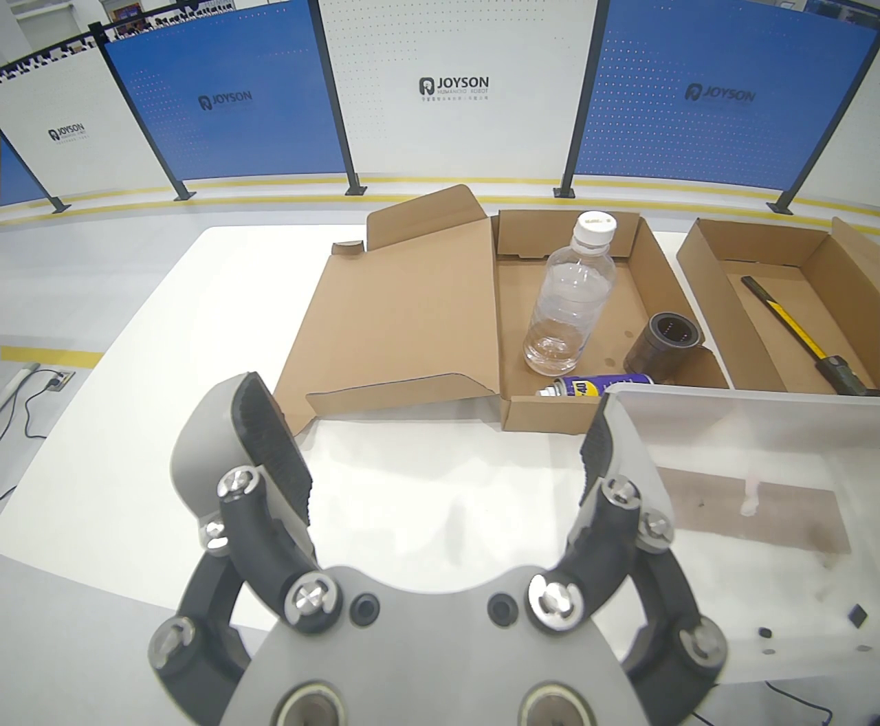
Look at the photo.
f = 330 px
Question: How wide is the bottle at (579, 280) where the fingers would close on it? Answer in a sentence.
Answer: The real-world width of the bottle at (579, 280) is close to 2.3 inches.

Question: Please identify which of the bottle at (579, 280) and the spray can at (569, 384) is nearest the camera. Answer in a sentence.
Answer: In this photo, of the bottle at (579, 280) and the spray can at (569, 384), the one closer to the camera is the bottle.

Question: How far back from the lens is the dark cylinder sleeve at (658, 351)? Answer in a sentence.
Answer: The depth of the dark cylinder sleeve at (658, 351) is 13.2 inches.

